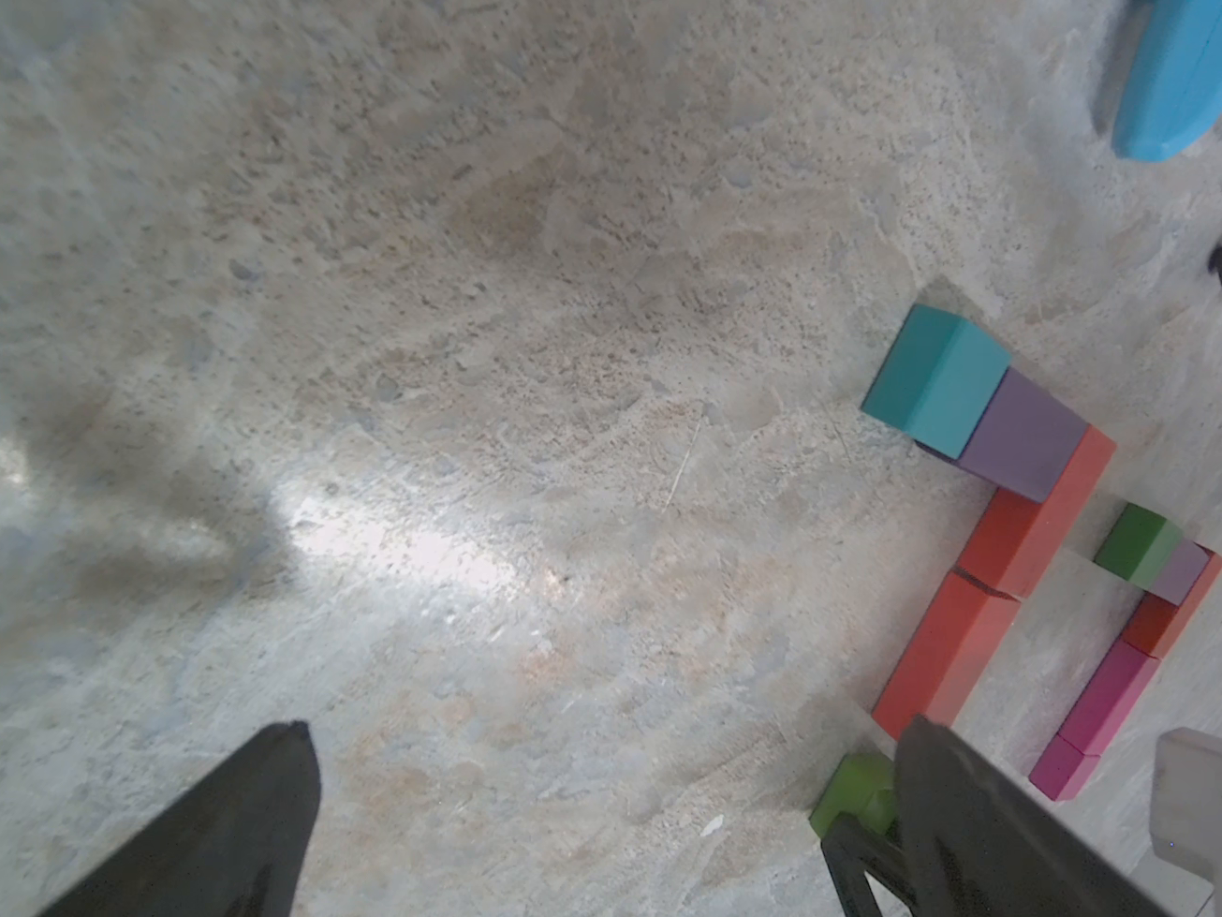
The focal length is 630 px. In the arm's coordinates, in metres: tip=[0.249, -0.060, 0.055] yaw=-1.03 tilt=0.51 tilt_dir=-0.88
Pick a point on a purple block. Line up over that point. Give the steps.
Purple block: pixel (1023, 436)
Where the gripper would land: (507, 571)
Offset right in the picture ~ 0.152 m
Offset up in the picture ~ 0.001 m
Picture right, in the arm's axes = (cos(yaw), sin(yaw)) = (cos(-1.03), sin(-1.03)) = (0.515, -0.857)
Picture up, in the arm's axes = (-sin(yaw), cos(yaw)) = (0.857, 0.515)
Move = offset right * picture right + offset up * picture up = 0.152 * (0.515, -0.857) + 0.001 * (0.857, 0.515) = (0.079, -0.130) m
Goal = tip + move = (0.249, -0.060) + (0.079, -0.130) = (0.328, -0.190) m
Length of the move = sqrt(0.079**2 + (-0.130)**2) = 0.152 m
Lined up already (within 0.02 m)? 0.152 >= 0.02, so no
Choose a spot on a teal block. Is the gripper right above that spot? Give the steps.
Teal block: pixel (938, 379)
Where the gripper would land: (507, 571)
Offset right in the picture ~ 0.108 m
Offset up in the picture ~ 0.025 m
Picture right, in the arm's axes = (cos(yaw), sin(yaw)) = (cos(-1.03), sin(-1.03)) = (0.515, -0.857)
Picture up, in the arm's axes = (-sin(yaw), cos(yaw)) = (0.857, 0.515)
Move = offset right * picture right + offset up * picture up = 0.108 * (0.515, -0.857) + 0.025 * (0.857, 0.515) = (0.077, -0.080) m
Goal = tip + move = (0.249, -0.060) + (0.077, -0.080) = (0.326, -0.140) m
Length of the move = sqrt(0.077**2 + (-0.080)**2) = 0.111 m
Lined up (within 0.02 m)? 0.111 >= 0.02, so no
